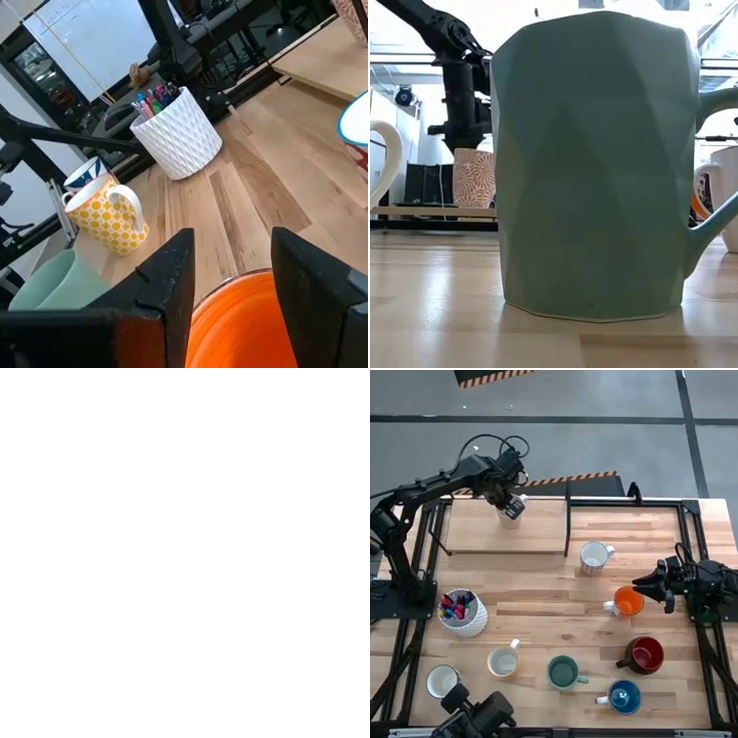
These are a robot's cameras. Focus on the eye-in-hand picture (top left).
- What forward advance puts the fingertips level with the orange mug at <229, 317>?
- 4.5 centimetres
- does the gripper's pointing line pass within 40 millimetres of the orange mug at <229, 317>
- no
